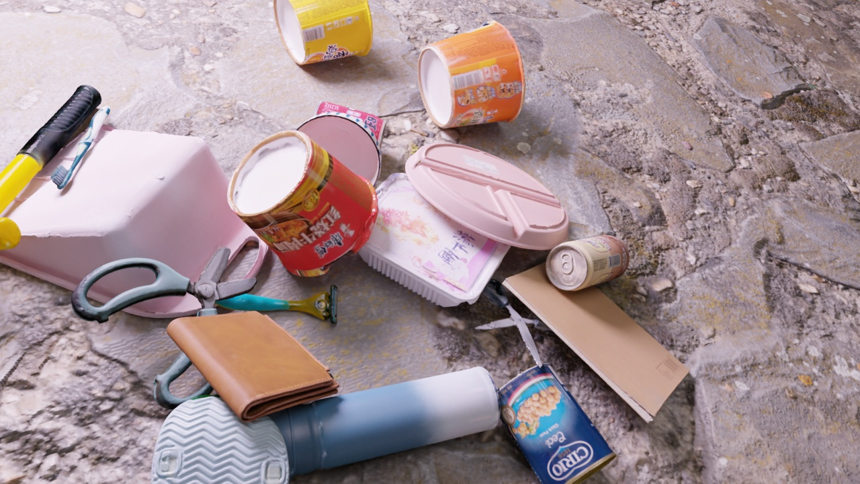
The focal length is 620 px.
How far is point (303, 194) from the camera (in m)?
0.615
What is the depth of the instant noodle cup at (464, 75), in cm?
91.5
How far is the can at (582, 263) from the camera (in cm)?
75.9
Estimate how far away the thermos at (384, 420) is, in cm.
58.5
